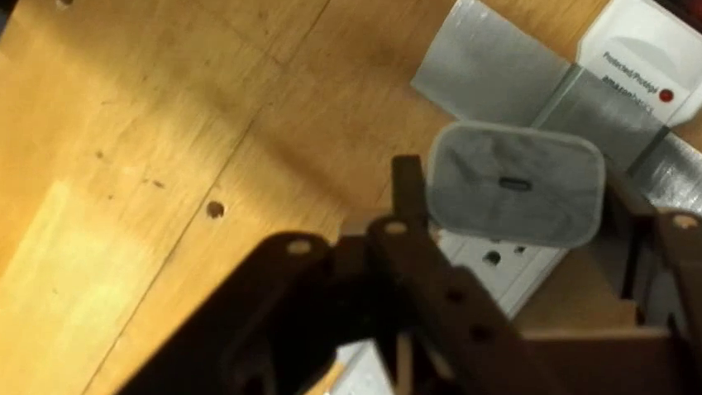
### Is point 126,45 more distant from the camera than 0.8 meters?
no

### Is point 572,385 more distant from the camera than 0.1 meters?
no

### Is point 112,144 more distant from the camera than 0.21 meters?
yes

